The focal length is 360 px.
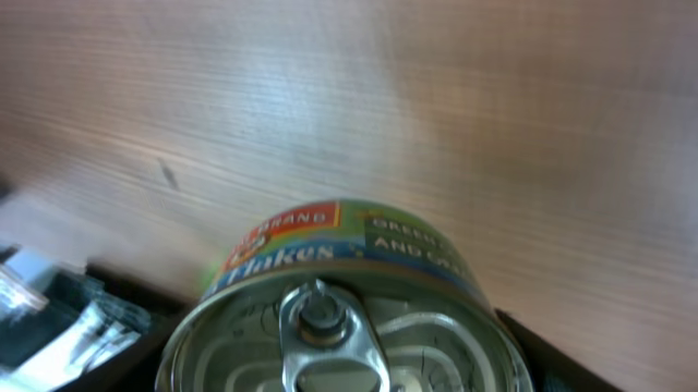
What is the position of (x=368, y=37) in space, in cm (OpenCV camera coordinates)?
(0.7, -4.7, 10.5)

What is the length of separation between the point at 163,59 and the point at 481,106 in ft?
0.406

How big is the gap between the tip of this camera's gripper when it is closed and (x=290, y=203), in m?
0.091

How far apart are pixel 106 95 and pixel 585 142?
20.4 cm

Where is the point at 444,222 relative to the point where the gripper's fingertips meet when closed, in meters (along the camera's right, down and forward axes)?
(0.041, -0.023, 0.050)

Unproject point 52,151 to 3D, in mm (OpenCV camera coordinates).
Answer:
(-200, -29, 239)

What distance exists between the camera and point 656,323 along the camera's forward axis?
0.138 meters

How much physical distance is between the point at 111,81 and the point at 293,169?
0.317 feet

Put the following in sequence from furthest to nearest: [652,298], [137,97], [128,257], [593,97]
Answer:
[128,257] → [137,97] → [652,298] → [593,97]

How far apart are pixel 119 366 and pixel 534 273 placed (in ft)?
0.471

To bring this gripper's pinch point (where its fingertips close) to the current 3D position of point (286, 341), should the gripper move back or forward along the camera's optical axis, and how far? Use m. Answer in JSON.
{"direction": "back", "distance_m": 0.029}

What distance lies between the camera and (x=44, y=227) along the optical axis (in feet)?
1.214

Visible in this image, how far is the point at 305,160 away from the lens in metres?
0.151

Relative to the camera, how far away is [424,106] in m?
0.113

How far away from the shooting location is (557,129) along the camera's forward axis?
0.335 feet

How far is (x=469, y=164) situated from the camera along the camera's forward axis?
12.2cm

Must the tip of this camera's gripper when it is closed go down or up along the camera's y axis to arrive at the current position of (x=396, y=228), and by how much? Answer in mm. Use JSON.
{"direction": "up", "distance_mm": 28}

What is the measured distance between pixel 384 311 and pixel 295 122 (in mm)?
93

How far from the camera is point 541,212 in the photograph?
0.124 meters

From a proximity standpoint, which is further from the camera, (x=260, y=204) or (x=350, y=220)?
(x=260, y=204)

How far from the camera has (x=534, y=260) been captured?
0.140 meters

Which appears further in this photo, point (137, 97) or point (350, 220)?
point (137, 97)

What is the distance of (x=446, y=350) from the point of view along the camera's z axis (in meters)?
0.068

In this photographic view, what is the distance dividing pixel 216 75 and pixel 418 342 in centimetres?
12.1

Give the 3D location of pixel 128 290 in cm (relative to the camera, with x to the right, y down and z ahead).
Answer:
(-23.9, 10.5, 38.6)

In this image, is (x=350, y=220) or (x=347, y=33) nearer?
(x=350, y=220)

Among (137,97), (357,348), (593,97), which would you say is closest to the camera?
(357,348)
